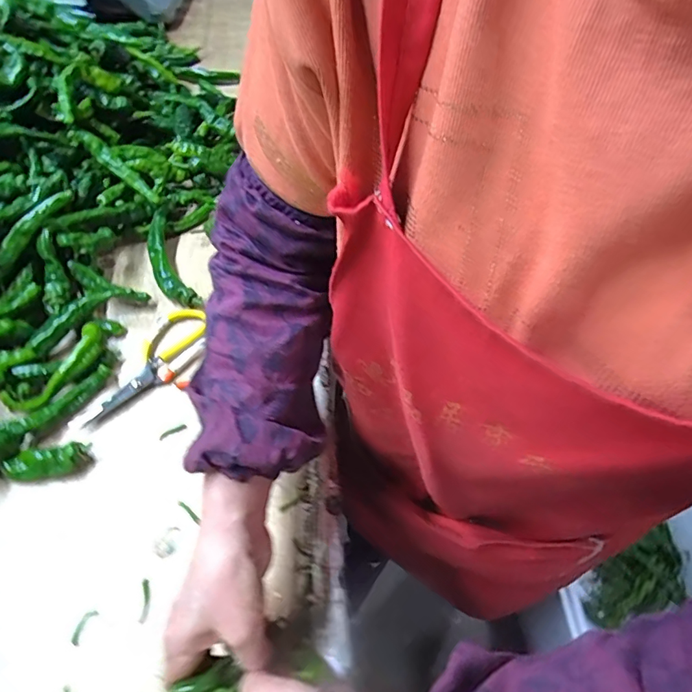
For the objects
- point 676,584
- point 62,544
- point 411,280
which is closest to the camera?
point 411,280

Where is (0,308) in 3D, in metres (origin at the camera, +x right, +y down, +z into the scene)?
(-0.358, -0.039, 0.500)

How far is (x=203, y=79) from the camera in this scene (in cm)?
82.8

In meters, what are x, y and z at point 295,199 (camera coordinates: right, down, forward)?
(-0.032, -0.093, 0.305)

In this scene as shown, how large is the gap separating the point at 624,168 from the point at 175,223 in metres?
0.591

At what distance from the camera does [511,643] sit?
104.5 centimetres

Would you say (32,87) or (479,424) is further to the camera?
(32,87)

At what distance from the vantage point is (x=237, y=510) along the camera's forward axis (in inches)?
12.51

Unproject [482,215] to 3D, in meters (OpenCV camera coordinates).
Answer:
(0.059, -0.057, 0.209)

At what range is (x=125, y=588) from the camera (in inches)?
15.97

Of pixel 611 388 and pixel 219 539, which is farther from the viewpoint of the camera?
pixel 219 539

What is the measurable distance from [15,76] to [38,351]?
33.8cm

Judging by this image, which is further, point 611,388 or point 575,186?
point 611,388

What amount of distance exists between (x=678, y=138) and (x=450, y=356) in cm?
13.8

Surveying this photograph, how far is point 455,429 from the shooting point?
0.302 meters

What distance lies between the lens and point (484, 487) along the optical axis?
345 mm

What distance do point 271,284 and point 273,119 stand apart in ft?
0.365

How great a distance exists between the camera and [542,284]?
7.91 inches

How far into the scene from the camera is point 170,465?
46.9cm

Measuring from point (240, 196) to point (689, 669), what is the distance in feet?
1.134

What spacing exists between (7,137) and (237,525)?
520mm

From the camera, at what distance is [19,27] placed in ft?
2.026

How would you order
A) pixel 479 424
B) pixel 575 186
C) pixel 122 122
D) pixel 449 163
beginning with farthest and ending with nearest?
pixel 122 122 → pixel 479 424 → pixel 449 163 → pixel 575 186
